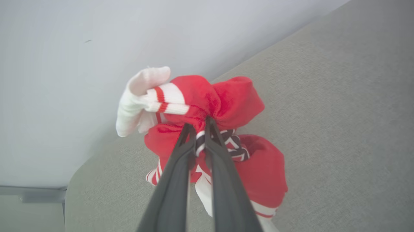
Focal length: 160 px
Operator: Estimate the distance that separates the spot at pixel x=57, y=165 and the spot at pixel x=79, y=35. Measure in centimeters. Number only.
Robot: 53.2
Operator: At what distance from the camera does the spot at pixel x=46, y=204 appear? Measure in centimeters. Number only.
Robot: 64.0
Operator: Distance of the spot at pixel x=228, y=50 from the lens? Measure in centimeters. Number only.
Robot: 54.8
